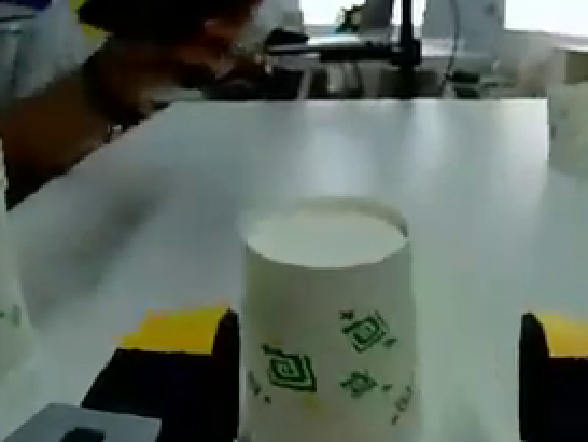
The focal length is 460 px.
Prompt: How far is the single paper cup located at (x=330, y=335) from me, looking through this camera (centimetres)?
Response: About 11.9 centimetres.

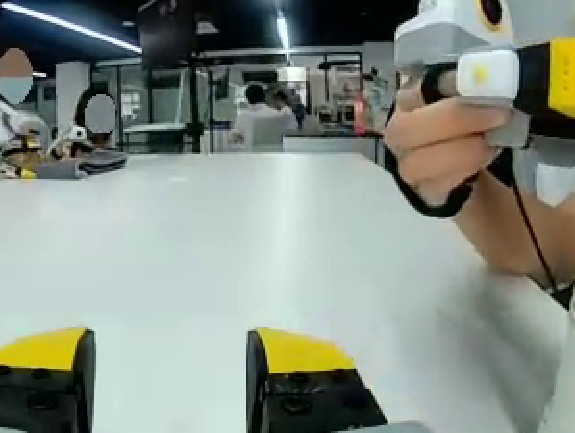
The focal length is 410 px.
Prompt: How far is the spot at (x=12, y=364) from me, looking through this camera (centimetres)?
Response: About 8.1 centimetres.

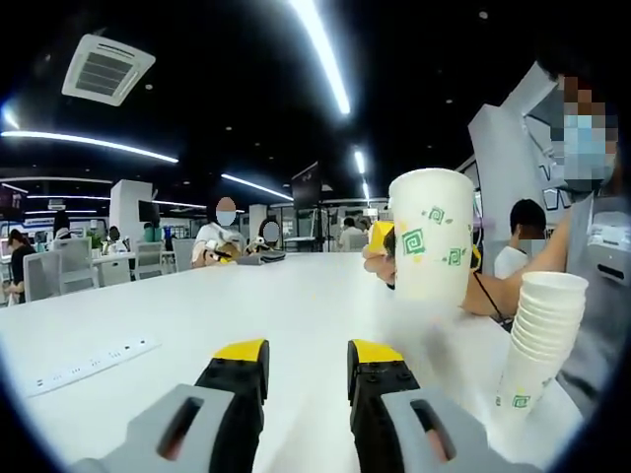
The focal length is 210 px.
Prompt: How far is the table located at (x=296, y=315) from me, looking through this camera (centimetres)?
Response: About 42.3 centimetres.

